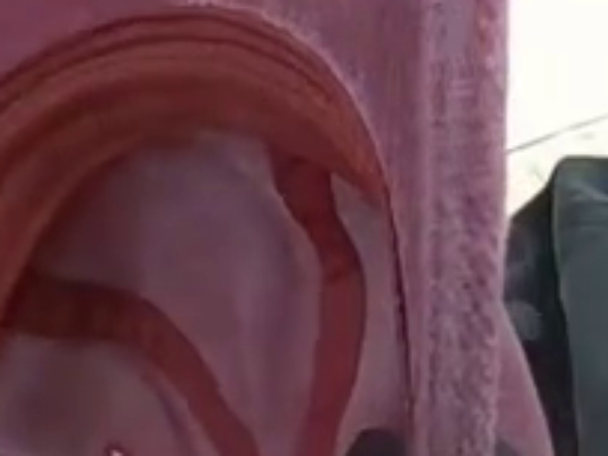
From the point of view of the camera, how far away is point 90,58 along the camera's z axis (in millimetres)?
163

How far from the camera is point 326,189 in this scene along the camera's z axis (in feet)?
0.51

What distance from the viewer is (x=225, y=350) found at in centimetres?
16.3

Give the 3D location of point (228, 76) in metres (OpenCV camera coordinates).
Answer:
(-0.012, -0.024, 0.156)

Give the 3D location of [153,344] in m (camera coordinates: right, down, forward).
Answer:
(-0.026, 0.020, 0.168)

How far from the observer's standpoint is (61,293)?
6.76 inches

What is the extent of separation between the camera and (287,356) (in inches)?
6.24

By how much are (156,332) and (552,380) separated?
20.1 centimetres

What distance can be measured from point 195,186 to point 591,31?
0.41 metres

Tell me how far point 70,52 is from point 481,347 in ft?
0.35

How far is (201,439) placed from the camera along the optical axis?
0.531 ft

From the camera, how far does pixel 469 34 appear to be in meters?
0.08

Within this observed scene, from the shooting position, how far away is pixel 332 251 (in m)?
0.16

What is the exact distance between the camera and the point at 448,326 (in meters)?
0.08

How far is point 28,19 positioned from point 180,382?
6.6 centimetres

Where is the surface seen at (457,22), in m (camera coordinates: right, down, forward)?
(0.012, -0.016, 0.079)
